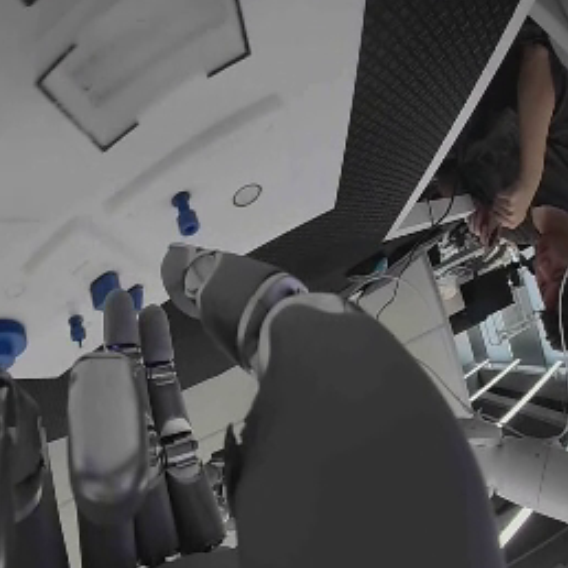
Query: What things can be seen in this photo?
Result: There is a dark robotic hand, a white surface with small blue objects on it, some cables, and people in the background.
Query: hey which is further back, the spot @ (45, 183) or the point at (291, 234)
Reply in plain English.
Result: The point at (291, 234).
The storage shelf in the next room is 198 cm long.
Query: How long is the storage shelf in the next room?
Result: The storage shelf in the next room is 198 cm long.
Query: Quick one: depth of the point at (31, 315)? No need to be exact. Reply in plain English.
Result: 7in.
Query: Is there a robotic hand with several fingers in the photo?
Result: Yes, there is.
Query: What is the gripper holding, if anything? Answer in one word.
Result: Nothing
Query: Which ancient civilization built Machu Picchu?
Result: Machu Picchu was built by the Inca civilization.
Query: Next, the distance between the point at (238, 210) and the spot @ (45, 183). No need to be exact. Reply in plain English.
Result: About 6in.
